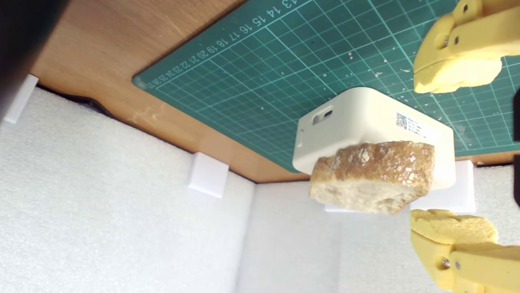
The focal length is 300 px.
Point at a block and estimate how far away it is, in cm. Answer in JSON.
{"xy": [365, 117], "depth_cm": 27.0}
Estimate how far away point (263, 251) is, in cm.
58.3
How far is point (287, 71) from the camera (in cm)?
28.9
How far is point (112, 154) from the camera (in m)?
0.46
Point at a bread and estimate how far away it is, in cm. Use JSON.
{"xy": [371, 175], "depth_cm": 23.6}
